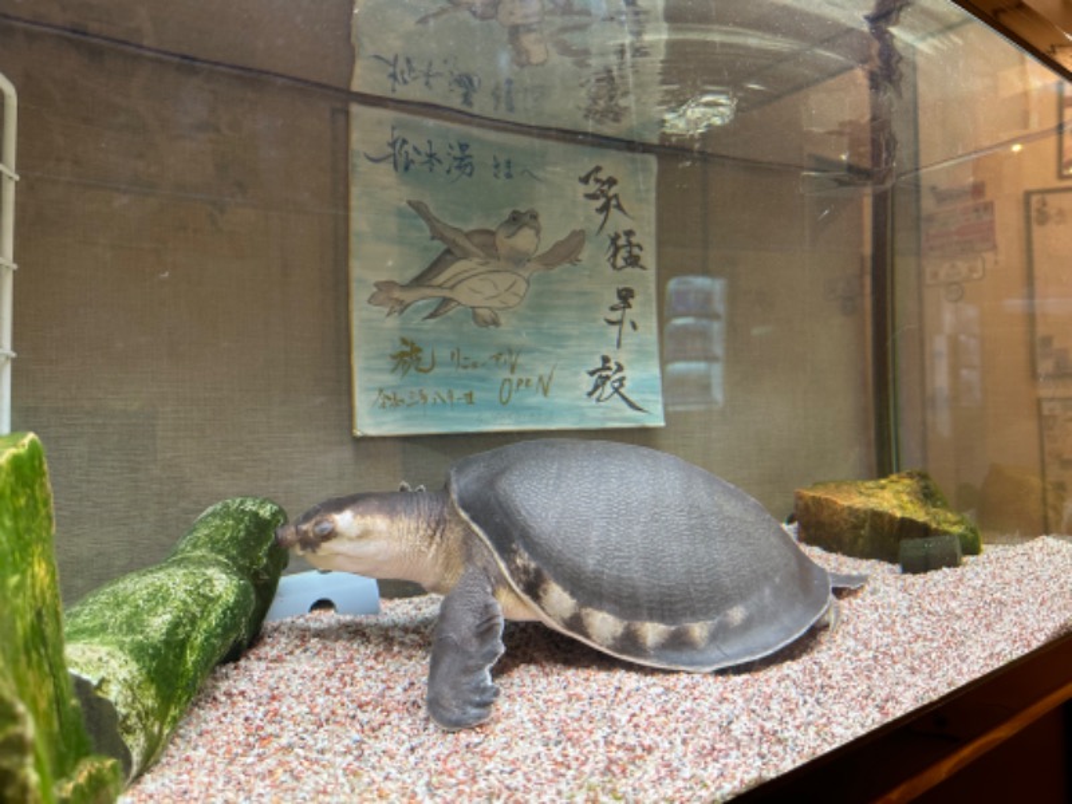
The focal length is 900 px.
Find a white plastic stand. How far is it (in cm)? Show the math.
Pixel: (324, 594)
Edges: (275, 596), (378, 591)
Size in pixels = √((378 − 275)² + (596 − 591)²) = 103 px
Actual size ≈ 11.3 cm
Depth = focal length × actual size ÷ size in pixels = 900 × 11.3 ÷ 103 = 98.7 cm
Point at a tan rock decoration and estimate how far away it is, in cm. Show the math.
Pixel: (879, 516)
Edges: (793, 512), (977, 528)
Size in pixels = √((977 − 793)² + (528 − 512)²) = 185 px
Actual size ≈ 24.9 cm
Depth = focal length × actual size ÷ size in pixels = 900 × 24.9 ÷ 185 = 121.1 cm
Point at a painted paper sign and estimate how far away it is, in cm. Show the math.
Pixel: (500, 282)
Edges: (353, 153), (661, 421)
Size in pixels = √((661 − 353)² + (421 − 153)²) = 408 px
Actual size ≈ 45.4 cm
Depth = focal length × actual size ÷ size in pixels = 900 × 45.4 ÷ 408 = 100.1 cm
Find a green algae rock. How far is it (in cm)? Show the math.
Pixel: (173, 626)
Edges: (90, 730), (272, 503)
Size in pixels = √((272 − 90)² + (730 − 503)²) = 291 px
Actual size ≈ 23.0 cm
Depth = focal length × actual size ÷ size in pixels = 900 × 23.0 ÷ 291 = 71.1 cm
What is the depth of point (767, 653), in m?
0.842
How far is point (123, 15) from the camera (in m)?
0.721
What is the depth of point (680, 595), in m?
0.842
